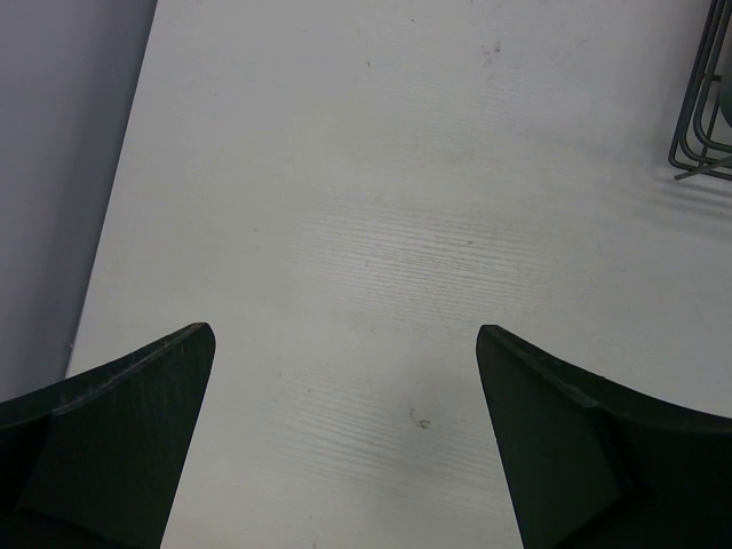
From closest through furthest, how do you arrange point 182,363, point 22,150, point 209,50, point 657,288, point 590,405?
point 590,405, point 182,363, point 657,288, point 22,150, point 209,50

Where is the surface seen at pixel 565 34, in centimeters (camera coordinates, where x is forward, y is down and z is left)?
(32.0, -17.9, -14.8)

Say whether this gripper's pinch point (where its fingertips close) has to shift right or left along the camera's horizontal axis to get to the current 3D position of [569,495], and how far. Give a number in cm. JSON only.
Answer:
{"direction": "right", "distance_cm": 4.6}

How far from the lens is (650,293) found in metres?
0.294

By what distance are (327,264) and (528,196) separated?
0.152 metres

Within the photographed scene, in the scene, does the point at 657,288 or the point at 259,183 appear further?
the point at 259,183

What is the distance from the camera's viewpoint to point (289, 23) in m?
0.358

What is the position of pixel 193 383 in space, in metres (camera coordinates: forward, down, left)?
(0.133, 0.030, 0.050)

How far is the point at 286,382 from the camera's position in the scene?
1.080 feet

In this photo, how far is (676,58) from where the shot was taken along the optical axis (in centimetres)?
30.5

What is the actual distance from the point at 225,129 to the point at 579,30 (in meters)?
0.276

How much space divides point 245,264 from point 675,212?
30.5 cm

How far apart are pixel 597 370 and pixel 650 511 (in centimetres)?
25.8

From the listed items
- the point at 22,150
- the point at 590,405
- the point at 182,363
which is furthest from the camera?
the point at 22,150

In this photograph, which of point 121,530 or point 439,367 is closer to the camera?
point 121,530

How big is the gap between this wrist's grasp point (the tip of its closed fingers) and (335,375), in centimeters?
18.2

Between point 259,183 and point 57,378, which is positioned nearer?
point 259,183

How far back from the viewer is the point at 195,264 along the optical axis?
13.83 inches

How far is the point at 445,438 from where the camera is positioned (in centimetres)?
30.6

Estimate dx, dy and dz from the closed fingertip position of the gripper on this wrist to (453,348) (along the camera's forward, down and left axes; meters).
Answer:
(0.162, 0.029, -0.070)

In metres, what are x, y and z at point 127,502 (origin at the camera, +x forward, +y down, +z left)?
(0.095, 0.048, 0.050)

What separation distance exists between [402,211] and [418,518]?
8.49 inches

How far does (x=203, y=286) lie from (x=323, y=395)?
0.126 m

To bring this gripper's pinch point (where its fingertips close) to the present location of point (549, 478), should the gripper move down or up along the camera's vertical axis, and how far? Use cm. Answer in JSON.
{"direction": "down", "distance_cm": 2.5}

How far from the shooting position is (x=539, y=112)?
0.318 m

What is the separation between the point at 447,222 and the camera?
0.321 meters

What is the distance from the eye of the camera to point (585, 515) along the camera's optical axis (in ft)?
0.263
